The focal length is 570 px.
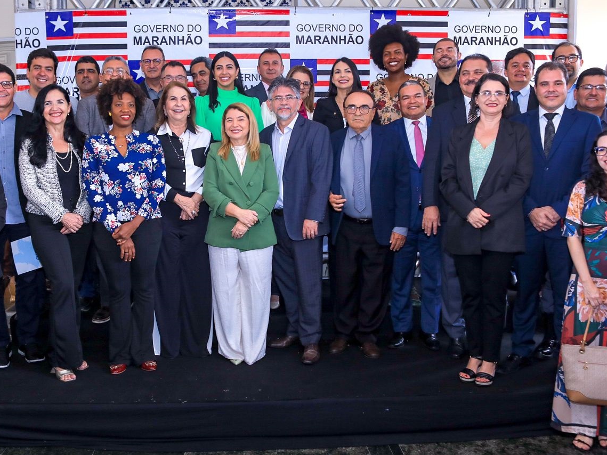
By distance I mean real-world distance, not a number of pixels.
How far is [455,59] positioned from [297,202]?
6.28 ft

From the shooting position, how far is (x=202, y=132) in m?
3.37

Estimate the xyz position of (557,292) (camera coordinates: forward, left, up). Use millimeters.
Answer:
(3284, -1415, -362)

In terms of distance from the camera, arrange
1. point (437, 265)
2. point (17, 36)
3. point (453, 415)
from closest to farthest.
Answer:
point (453, 415) < point (437, 265) < point (17, 36)

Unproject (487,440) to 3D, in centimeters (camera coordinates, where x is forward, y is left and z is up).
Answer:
(301, -94, -109)

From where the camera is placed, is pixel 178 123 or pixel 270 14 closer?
pixel 178 123

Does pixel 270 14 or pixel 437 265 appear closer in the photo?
pixel 437 265

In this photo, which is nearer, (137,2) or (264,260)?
(264,260)

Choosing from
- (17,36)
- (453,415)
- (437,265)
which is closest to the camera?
(453,415)

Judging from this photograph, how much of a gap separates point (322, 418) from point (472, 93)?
1.89 metres

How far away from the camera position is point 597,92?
12.4ft

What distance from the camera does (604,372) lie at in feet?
8.96

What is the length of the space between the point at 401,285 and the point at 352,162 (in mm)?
847

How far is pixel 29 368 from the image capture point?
3.23 m

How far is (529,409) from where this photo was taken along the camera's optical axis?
9.92 feet

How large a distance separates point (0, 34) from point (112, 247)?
5.22m

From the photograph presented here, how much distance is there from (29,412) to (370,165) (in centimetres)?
227

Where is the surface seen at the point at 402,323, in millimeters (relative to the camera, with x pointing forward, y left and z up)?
(3644, -620, -600)

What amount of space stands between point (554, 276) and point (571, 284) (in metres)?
0.35

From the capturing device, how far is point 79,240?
121 inches

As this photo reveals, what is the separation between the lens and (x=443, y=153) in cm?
331

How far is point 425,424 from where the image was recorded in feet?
9.62

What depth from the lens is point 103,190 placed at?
298 cm
